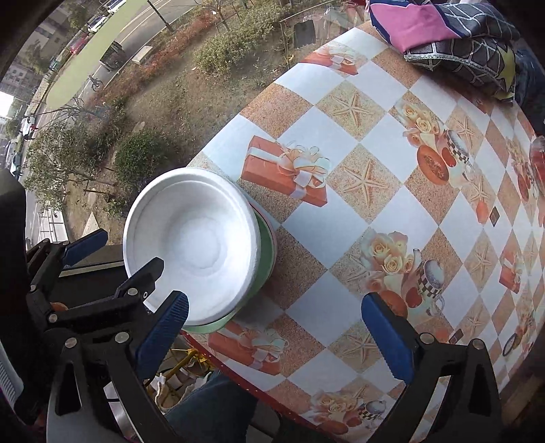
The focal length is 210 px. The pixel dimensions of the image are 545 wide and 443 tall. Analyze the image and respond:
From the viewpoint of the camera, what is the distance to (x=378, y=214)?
230 mm

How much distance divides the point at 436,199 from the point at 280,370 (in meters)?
0.311

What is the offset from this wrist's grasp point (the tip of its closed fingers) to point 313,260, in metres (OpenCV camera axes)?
(0.044, -0.002, 0.110)

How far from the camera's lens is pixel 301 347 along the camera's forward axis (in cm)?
23.8

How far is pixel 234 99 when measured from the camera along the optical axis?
35.53 inches

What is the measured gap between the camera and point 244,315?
24.7 cm

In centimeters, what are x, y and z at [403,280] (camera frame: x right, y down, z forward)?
(16.2, 6.3, 22.5)

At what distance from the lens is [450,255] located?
216mm

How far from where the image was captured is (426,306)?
0.219m

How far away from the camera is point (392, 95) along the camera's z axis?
22.6 cm

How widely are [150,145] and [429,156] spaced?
1.238 meters

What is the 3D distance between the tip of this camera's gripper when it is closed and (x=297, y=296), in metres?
0.120

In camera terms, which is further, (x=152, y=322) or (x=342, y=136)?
(x=342, y=136)

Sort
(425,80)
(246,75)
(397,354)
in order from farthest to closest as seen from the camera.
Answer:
(246,75) → (425,80) → (397,354)

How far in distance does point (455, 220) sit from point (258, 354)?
1.086ft

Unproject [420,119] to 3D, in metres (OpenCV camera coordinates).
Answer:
(0.212, -0.163, 0.222)

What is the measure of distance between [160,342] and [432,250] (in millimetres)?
296

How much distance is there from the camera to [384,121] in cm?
22.8

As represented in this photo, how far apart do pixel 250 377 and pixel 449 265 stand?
0.320 m

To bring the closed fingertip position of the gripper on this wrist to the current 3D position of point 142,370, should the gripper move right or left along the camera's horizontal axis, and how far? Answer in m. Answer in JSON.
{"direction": "left", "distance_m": 0.048}

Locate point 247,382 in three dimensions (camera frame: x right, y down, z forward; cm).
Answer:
(-4.0, 21.9, 24.8)

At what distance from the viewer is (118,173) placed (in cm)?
100.0

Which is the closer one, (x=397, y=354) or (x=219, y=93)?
(x=397, y=354)

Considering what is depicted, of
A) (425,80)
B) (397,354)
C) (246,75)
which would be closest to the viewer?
(397,354)

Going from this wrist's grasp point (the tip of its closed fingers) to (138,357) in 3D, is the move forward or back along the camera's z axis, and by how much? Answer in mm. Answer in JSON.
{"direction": "back", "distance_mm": 77}

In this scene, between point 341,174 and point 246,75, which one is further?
point 246,75

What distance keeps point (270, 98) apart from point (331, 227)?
18.9 centimetres
